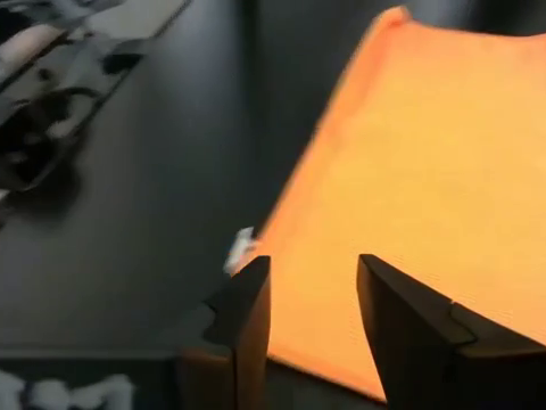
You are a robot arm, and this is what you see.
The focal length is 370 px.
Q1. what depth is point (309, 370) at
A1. About 16.2cm.

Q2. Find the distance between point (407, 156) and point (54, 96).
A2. About 24.8cm.

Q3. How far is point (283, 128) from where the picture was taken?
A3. About 26.3cm.

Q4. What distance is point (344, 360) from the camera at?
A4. About 16.3cm.

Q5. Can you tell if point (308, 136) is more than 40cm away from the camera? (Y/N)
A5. N.

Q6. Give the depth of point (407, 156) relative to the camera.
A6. About 23.1cm.

